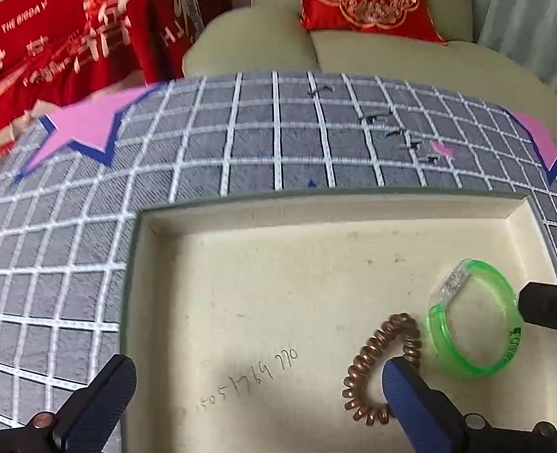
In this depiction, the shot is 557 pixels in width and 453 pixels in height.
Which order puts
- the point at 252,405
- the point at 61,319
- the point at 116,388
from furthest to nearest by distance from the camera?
the point at 61,319, the point at 252,405, the point at 116,388

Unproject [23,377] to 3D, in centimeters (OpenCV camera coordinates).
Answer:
(-18.7, 10.2, 13.4)

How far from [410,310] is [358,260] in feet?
0.151

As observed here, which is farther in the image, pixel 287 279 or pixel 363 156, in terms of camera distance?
pixel 363 156

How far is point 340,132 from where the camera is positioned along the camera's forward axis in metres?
0.248

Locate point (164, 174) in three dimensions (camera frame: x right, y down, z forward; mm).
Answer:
(-90, -44, 224)

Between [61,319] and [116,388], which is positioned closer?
[116,388]

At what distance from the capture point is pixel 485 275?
16.9cm

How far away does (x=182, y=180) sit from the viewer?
21.9 centimetres

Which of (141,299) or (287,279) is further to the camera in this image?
(287,279)

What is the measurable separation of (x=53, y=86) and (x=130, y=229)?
2.565 ft

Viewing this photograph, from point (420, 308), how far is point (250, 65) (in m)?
0.447

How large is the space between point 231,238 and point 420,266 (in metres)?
0.126

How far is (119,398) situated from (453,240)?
223mm

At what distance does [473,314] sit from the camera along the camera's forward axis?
16.2 cm

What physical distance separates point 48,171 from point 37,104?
66.7cm

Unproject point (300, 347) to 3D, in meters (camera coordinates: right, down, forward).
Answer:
(0.013, 0.066, 0.153)

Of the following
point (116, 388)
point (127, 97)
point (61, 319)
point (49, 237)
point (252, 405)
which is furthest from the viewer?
point (127, 97)

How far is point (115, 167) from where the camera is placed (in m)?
0.233

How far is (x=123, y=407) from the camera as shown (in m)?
0.078

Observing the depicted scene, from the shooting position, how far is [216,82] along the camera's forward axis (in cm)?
30.0

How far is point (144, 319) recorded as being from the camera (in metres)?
0.147

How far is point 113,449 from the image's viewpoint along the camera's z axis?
0.117 m
